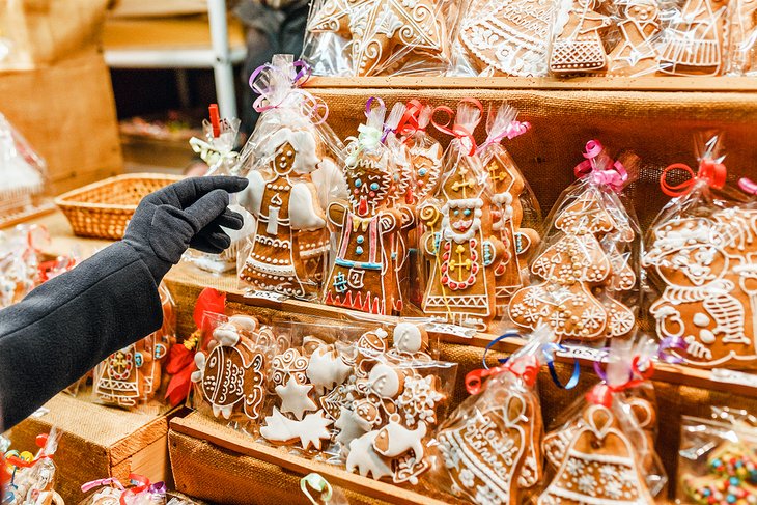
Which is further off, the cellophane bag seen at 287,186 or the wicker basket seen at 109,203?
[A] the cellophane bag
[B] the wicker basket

B

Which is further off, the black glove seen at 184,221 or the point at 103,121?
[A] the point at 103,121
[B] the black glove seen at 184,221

A

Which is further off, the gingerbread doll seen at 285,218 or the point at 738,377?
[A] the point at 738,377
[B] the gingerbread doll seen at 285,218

B

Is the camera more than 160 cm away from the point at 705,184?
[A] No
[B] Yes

A

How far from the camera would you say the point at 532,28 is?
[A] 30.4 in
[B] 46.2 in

B

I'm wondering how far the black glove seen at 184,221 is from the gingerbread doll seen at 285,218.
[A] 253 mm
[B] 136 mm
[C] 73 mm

B

